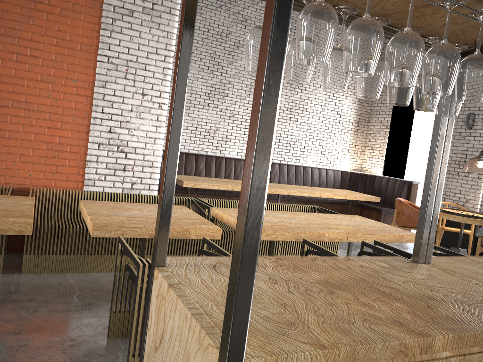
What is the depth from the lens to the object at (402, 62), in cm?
153.0
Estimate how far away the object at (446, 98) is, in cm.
164.7
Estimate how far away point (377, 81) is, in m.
1.415
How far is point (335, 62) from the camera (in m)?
1.349
